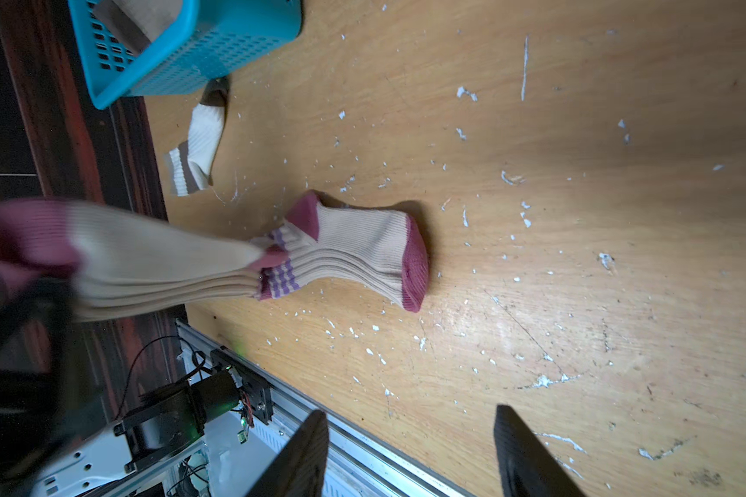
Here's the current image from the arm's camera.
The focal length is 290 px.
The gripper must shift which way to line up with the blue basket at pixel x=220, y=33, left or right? left
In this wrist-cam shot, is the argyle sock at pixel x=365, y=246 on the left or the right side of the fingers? left
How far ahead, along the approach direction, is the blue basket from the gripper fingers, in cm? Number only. 21.7
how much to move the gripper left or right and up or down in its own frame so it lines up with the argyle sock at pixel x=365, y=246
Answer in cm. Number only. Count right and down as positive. [-3.6, 2.3]
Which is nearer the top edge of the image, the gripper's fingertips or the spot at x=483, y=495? the gripper's fingertips
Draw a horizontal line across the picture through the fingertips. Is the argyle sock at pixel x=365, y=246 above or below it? above
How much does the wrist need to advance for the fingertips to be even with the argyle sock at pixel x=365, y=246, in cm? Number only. 18.2
